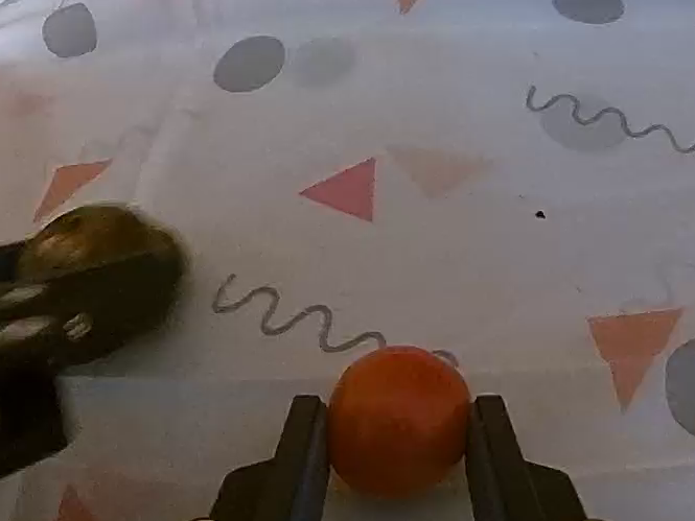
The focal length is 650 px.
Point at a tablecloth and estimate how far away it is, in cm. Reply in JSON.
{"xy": [619, 191], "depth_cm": 18.1}
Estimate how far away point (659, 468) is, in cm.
12.3
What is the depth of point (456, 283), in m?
0.165
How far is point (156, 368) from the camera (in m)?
0.154
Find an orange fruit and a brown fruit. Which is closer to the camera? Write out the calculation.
Orange fruit: at (398, 422), depth ≈ 11.4 cm
Brown fruit: at (84, 233), depth ≈ 15.1 cm
Depths: 11.4 < 15.1
Answer: orange fruit
